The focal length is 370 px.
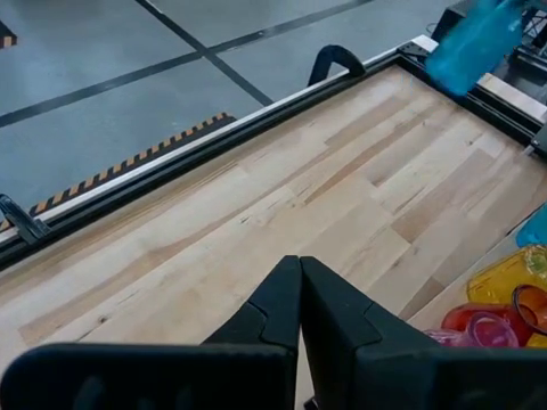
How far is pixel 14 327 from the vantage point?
353 mm

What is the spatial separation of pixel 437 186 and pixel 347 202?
0.165 meters

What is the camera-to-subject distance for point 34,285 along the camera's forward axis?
38.0 centimetres

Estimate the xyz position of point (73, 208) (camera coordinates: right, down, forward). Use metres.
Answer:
(-0.234, 0.005, 0.427)

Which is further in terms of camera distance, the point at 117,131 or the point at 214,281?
the point at 117,131

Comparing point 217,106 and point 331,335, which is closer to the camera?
point 331,335

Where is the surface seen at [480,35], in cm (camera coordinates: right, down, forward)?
(22.5, -18.4, 40.2)

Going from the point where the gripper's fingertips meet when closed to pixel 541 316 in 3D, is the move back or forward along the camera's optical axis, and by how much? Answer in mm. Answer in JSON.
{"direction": "forward", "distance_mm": 190}

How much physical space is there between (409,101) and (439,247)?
33.4cm

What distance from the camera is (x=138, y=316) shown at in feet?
1.252

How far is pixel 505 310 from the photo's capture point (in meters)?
0.308

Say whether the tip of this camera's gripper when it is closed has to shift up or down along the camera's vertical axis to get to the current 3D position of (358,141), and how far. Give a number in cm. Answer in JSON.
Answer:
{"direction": "up", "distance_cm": 12.5}

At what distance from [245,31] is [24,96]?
1397mm

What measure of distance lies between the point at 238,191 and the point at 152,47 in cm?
201.1

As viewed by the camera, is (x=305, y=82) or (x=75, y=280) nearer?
(x=75, y=280)

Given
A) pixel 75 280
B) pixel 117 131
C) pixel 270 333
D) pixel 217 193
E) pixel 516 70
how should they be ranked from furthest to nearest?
pixel 516 70, pixel 117 131, pixel 217 193, pixel 75 280, pixel 270 333

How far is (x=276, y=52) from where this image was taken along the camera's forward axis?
93.22 inches

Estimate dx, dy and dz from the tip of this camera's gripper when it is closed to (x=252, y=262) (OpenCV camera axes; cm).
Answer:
(-3.4, 4.9, 33.4)

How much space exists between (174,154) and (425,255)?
37.0 cm

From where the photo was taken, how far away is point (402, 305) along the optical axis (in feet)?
1.455

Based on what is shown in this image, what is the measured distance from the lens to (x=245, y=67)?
221.0cm

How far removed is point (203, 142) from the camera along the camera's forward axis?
1.752ft

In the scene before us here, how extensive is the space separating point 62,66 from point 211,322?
203.4cm

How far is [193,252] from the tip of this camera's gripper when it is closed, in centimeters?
34.6

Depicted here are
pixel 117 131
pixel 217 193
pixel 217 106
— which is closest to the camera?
pixel 217 193

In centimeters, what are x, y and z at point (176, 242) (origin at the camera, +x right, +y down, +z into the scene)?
(-11.7, 4.4, 44.1)

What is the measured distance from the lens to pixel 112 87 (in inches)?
74.23
